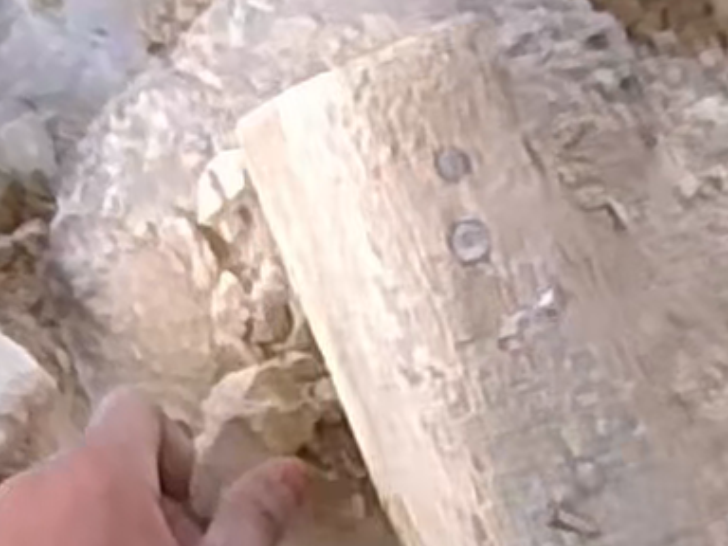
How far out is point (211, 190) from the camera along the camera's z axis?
0.473 metres

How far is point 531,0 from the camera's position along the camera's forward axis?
50.0 cm

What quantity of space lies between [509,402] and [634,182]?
0.168m

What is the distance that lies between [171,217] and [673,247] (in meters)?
0.154

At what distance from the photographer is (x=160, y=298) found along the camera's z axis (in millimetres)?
473

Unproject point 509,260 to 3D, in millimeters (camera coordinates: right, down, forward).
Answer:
(30, -2, 341)

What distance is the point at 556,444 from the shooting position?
0.343m

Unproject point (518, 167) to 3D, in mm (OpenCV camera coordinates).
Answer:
(32, -22, 342)

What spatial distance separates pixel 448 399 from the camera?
1.113 feet

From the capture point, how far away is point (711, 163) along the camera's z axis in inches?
20.31

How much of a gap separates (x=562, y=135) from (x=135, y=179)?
130 millimetres

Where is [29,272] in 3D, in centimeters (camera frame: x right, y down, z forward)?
(-11.5, -0.1, 51.5)

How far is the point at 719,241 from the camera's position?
19.75 inches

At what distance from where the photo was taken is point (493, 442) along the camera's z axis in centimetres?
34.1

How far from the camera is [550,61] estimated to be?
1.595 feet

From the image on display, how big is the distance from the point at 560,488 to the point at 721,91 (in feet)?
0.738

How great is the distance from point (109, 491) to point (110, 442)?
0.056ft
